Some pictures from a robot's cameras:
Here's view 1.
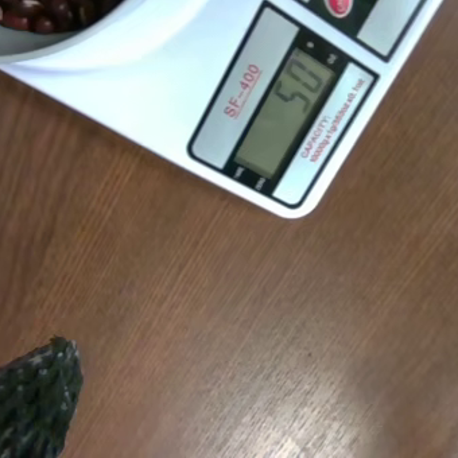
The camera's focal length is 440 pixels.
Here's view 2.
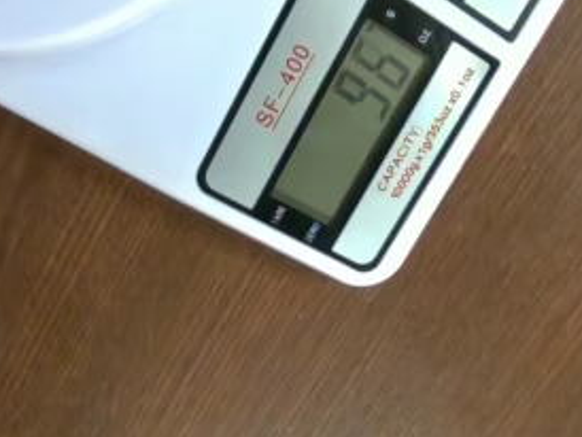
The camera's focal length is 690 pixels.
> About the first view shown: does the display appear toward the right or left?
Right.
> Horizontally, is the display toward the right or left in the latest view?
Right.
